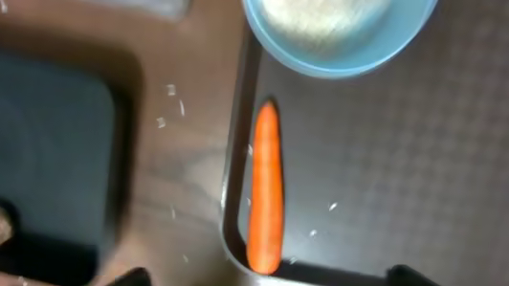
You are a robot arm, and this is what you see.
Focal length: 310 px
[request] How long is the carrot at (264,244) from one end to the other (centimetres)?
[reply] 14.3 centimetres
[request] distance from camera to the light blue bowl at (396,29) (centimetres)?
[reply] 20.6 centimetres
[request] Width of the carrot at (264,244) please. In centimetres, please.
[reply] 2.5 centimetres
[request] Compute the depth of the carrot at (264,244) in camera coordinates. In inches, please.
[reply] 10.2 inches
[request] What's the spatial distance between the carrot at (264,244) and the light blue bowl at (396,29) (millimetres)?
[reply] 187 millimetres
